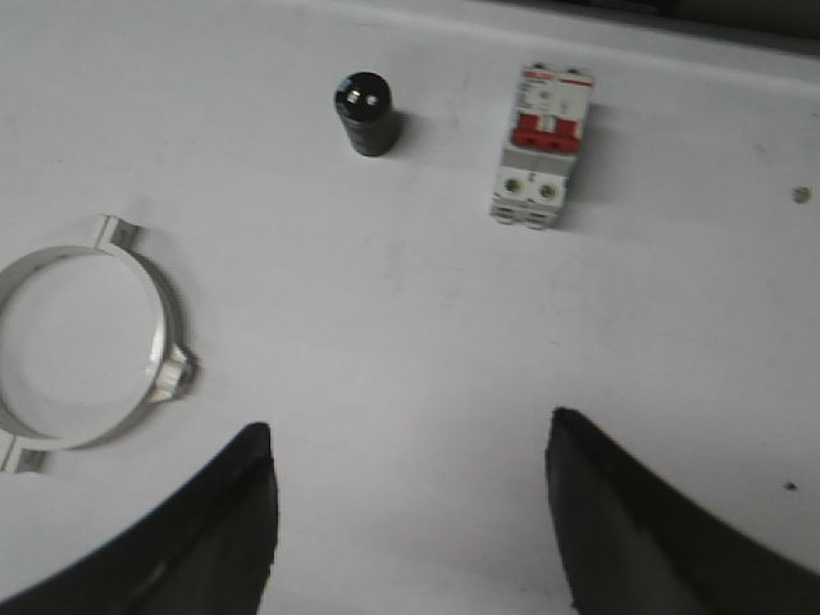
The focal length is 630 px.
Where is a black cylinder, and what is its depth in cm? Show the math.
Pixel: (363, 99)
Opposite edges: (354, 75), (381, 152)
Span in pixels = √((381 - 354)² + (152 - 75)²) = 82 px
Physical span ≈ 4.7 cm
Depth = focal length × physical span / span in pixels = 630 × 4.7 / 82 = 36.1 cm
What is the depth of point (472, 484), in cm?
33.8
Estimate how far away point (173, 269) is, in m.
0.373
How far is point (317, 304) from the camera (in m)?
0.362
